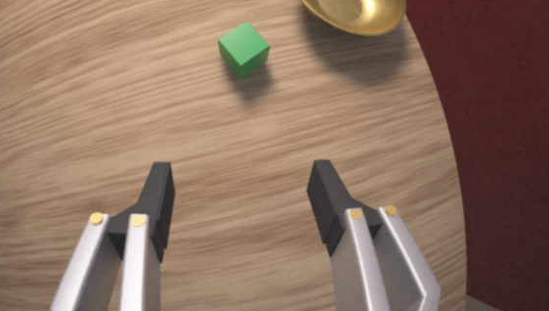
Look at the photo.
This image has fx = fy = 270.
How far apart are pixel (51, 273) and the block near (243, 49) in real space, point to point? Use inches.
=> 15.3 in.
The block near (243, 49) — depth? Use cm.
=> 27.6 cm.
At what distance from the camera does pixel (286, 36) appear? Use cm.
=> 32.7 cm.
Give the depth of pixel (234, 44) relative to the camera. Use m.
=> 0.275 m.
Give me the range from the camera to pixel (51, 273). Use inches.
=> 10.3 in.
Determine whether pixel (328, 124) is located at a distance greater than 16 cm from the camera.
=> Yes.
